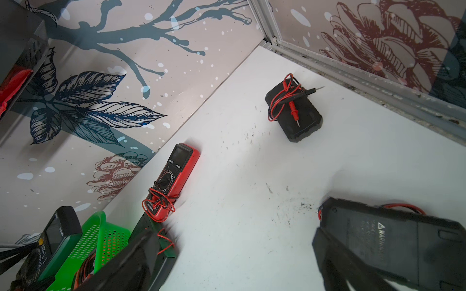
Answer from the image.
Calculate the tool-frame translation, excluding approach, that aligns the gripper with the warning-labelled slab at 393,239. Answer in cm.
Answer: 16.0 to the right and 6.7 down
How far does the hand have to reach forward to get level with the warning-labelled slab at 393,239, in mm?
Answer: 46
